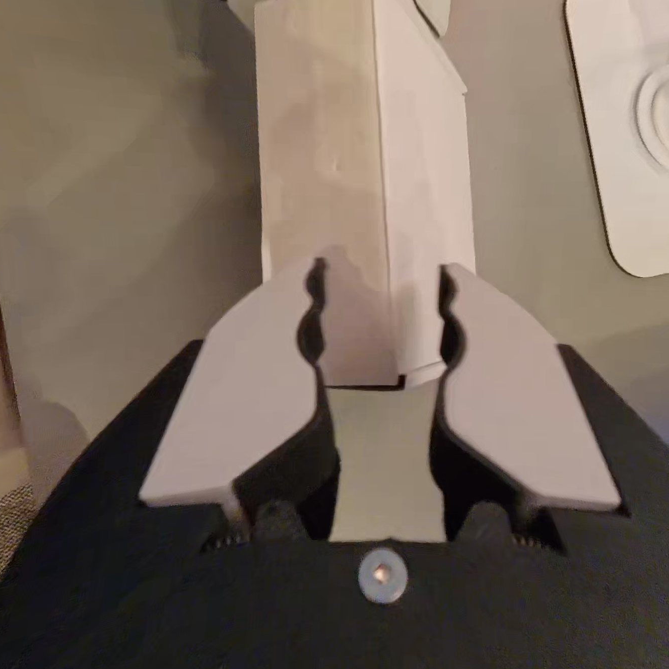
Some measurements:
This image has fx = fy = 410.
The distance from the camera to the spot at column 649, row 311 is 274 millimetres.
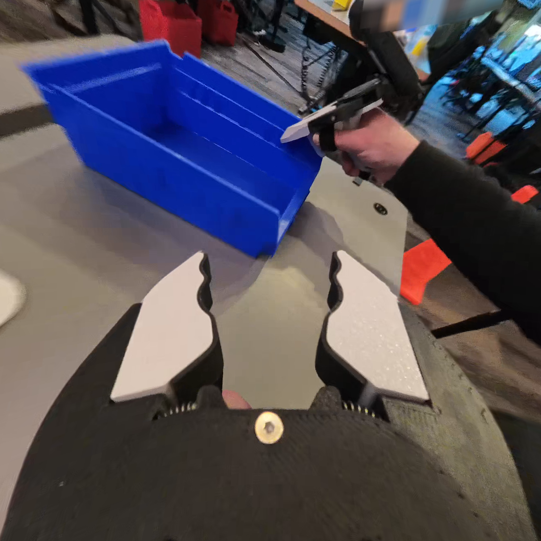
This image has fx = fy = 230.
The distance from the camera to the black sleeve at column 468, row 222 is 288 millimetres.
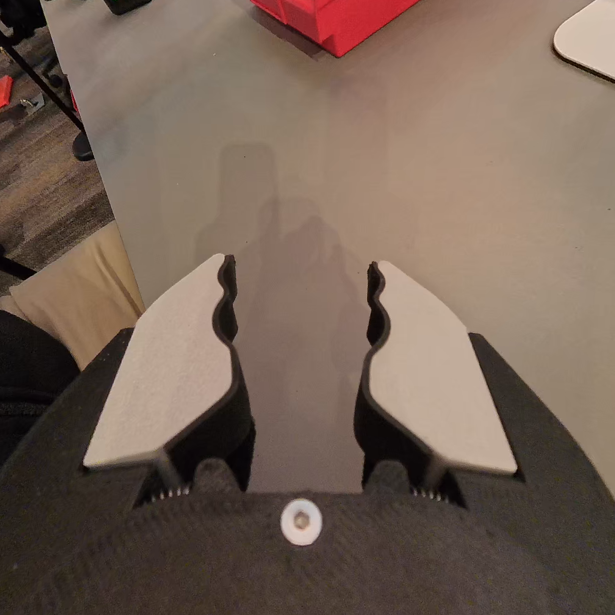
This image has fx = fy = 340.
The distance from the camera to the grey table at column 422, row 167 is 247 millimetres.
